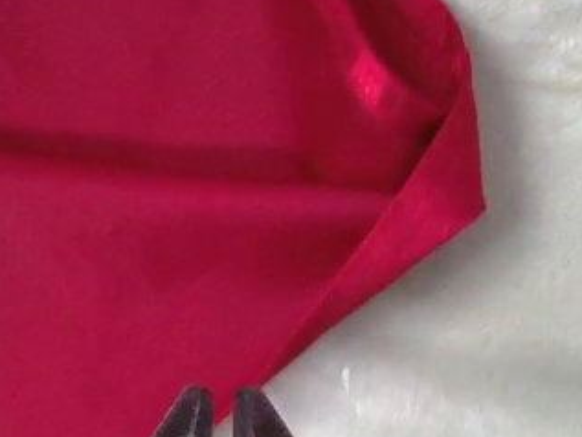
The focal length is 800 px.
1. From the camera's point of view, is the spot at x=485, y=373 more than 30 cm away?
No.
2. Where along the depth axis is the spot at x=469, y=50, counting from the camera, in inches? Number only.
6.8
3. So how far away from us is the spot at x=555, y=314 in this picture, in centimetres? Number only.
17.3
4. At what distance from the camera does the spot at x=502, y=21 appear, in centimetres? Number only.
17.1
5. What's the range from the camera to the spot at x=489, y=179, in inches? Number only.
6.9
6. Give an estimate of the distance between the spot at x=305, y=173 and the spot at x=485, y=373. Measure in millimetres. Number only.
60
